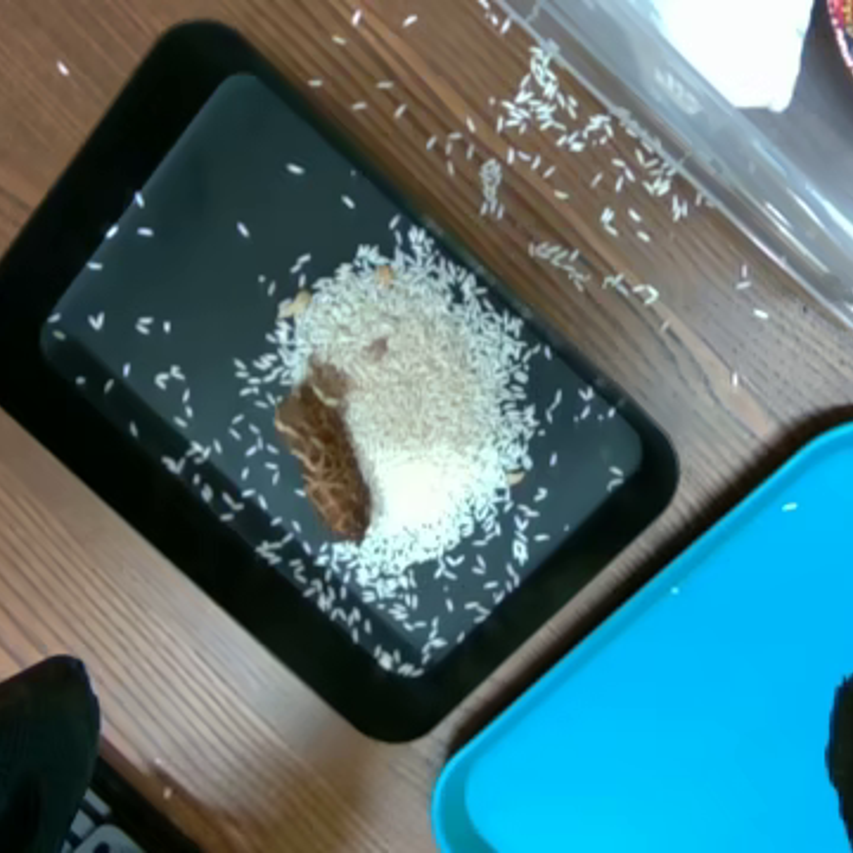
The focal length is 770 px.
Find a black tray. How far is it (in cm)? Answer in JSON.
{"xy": [50, 335], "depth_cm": 35.7}
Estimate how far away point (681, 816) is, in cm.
36.5
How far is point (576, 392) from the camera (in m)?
0.34
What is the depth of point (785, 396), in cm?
32.8
